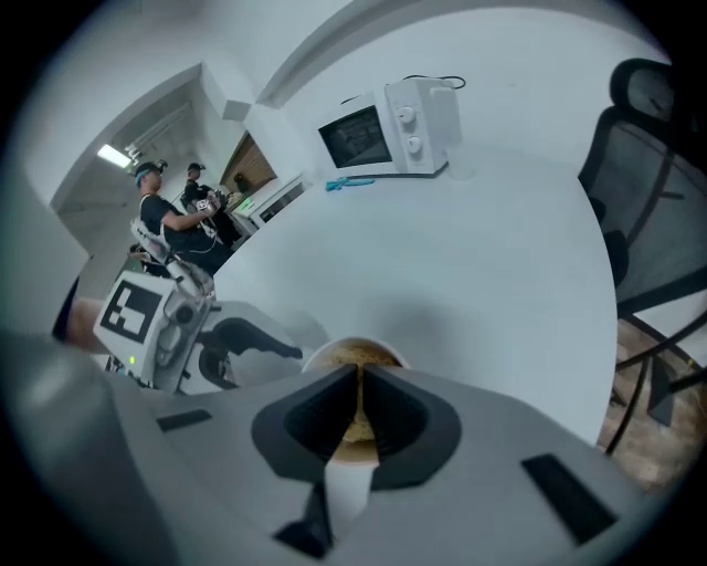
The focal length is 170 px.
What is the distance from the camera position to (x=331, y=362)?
0.13 metres

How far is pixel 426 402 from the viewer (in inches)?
2.15

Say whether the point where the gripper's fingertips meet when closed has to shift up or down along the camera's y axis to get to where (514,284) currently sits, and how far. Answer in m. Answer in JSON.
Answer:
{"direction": "up", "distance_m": 0.049}

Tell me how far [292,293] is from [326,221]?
234 millimetres

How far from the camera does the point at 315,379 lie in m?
0.08

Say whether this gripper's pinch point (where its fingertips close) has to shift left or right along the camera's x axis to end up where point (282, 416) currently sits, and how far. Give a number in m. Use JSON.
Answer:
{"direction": "left", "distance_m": 0.019}

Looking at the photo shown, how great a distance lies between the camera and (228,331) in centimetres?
14.4

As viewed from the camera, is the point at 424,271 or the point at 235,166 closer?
the point at 424,271

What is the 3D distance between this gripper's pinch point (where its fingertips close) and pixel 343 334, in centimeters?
12.4

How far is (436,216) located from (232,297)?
0.55 meters

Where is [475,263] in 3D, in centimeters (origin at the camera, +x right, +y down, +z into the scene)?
(17.1, -2.6, 21.5)

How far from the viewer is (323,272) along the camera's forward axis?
319 millimetres

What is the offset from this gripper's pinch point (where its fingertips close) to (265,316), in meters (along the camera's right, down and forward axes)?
(-0.094, -0.015, 0.057)

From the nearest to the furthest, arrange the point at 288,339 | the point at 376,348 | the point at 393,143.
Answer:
the point at 376,348
the point at 288,339
the point at 393,143

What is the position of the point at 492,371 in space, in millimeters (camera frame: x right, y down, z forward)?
(141, 96, 135)

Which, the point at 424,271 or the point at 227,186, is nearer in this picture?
the point at 424,271

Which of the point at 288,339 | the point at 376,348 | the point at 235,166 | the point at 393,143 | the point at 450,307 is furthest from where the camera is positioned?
the point at 235,166

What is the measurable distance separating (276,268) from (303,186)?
1.21 m

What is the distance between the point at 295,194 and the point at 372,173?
136.8cm

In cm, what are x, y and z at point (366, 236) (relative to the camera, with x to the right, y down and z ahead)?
(1.5, -9.5, 34.0)

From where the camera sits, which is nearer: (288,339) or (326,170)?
(288,339)

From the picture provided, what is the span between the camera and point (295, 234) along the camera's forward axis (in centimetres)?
46.6

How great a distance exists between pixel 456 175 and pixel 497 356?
421mm

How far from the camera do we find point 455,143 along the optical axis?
1.344 ft

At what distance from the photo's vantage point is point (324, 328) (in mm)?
244

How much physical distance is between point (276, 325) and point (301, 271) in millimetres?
202

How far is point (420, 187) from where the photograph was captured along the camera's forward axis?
1.275 ft
